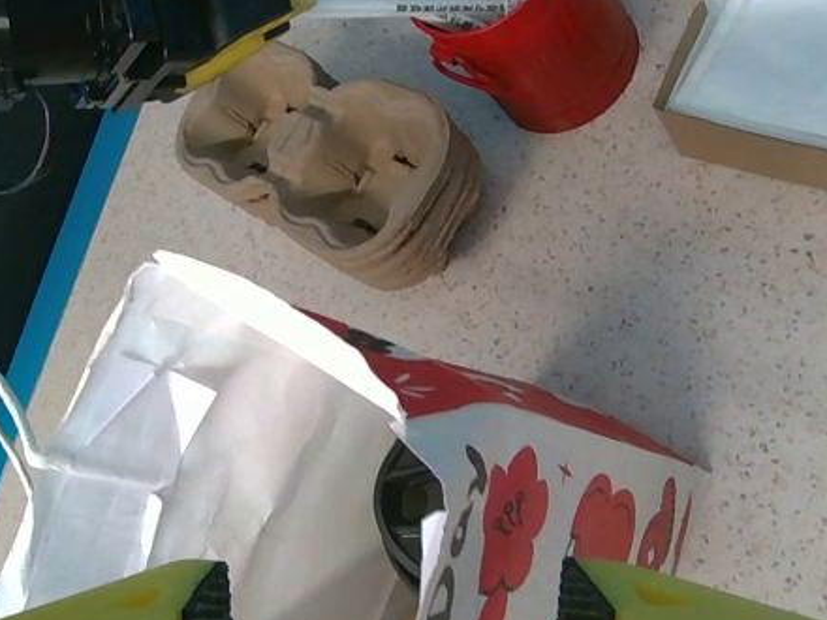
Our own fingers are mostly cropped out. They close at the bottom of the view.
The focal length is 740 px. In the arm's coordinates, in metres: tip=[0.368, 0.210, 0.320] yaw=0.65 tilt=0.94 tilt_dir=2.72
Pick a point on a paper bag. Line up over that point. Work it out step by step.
Paper bag: pixel (226, 434)
Where the gripper would land: (756, 576)
Offset right in the picture ≈ -0.140 m
Offset up in the picture ≈ 0.052 m
Picture right, in the arm's axes = (cos(yaw), sin(yaw)) = (cos(0.65), sin(0.65)) = (0.796, 0.605)
Picture up, in the arm's axes = (-sin(yaw), cos(yaw)) = (-0.605, 0.796)
Move = offset right × picture right + offset up × picture up = -0.140 × (0.796, 0.605) + 0.052 × (-0.605, 0.796) = (-0.143, -0.043) m
Target = tip + move = (0.368, 0.210) + (-0.143, -0.043) = (0.225, 0.167) m
Distance to move = √((-0.143)² + (-0.043)²) = 0.149 m
Already lined up (within 0.02 m)? 0.149 ≥ 0.02, so no
